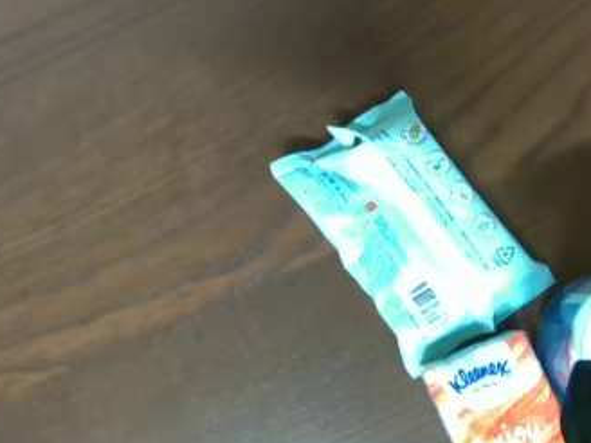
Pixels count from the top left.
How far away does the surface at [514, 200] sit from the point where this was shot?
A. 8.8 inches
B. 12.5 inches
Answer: B
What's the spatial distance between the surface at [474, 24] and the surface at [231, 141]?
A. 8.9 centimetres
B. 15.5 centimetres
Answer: B
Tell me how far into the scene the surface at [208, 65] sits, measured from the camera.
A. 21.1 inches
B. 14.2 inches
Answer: B
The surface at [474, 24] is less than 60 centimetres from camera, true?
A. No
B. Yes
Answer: B
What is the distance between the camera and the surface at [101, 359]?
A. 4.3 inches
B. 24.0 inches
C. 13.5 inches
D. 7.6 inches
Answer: C
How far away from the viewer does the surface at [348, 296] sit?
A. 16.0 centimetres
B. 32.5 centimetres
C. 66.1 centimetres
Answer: B
